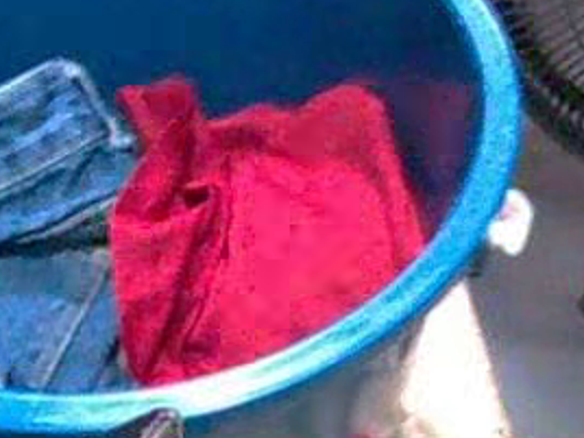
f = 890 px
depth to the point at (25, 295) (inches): 17
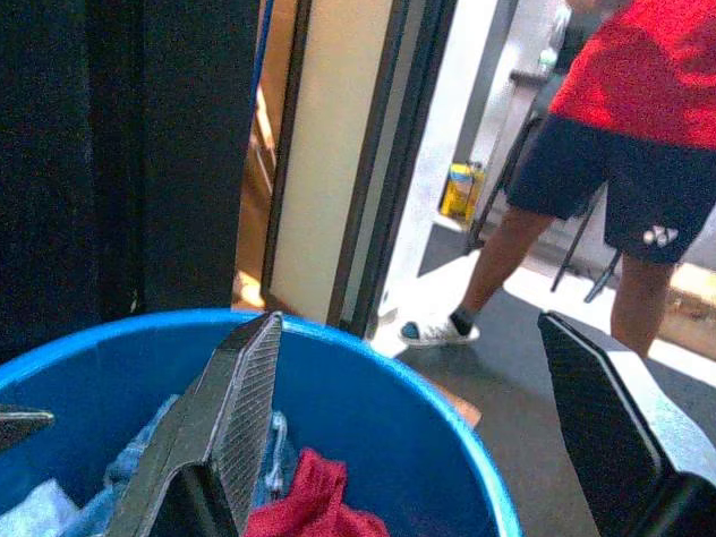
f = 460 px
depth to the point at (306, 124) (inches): 43
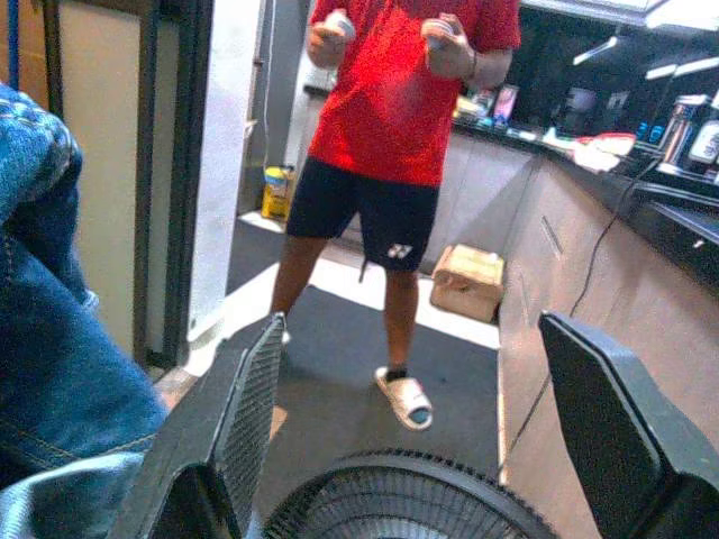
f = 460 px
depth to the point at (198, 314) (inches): 53
